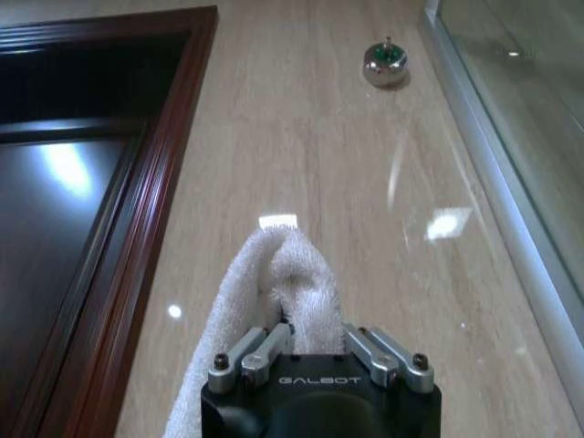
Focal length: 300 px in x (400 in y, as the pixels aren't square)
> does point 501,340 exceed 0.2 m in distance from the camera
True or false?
true
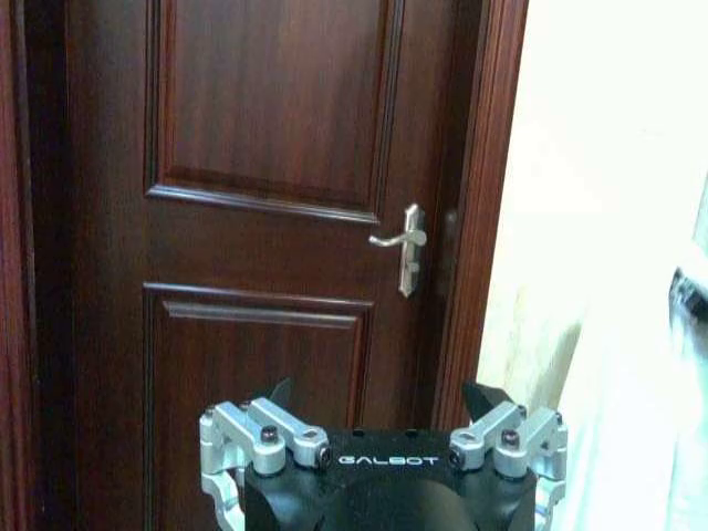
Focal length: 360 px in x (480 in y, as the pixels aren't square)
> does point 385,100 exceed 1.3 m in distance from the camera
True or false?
false
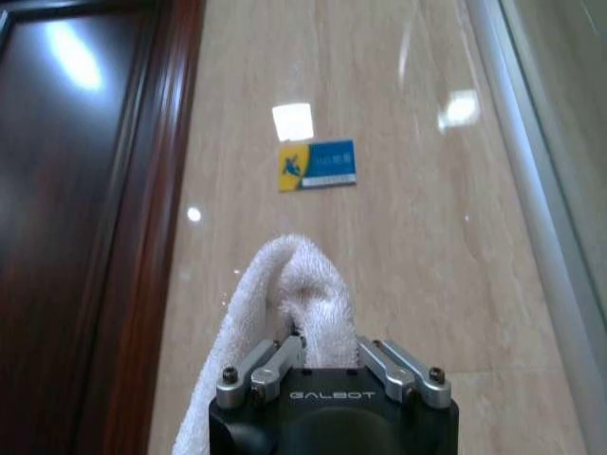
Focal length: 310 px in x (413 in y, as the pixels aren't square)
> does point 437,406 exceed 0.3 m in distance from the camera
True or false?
false
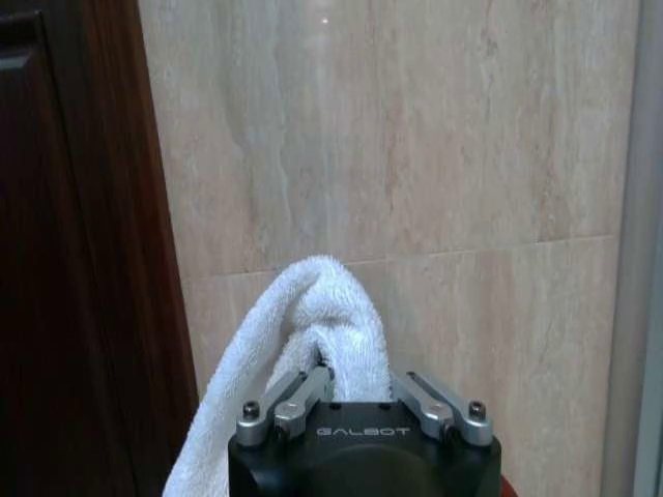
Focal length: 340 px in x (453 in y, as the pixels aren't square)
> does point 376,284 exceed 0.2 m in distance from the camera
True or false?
true
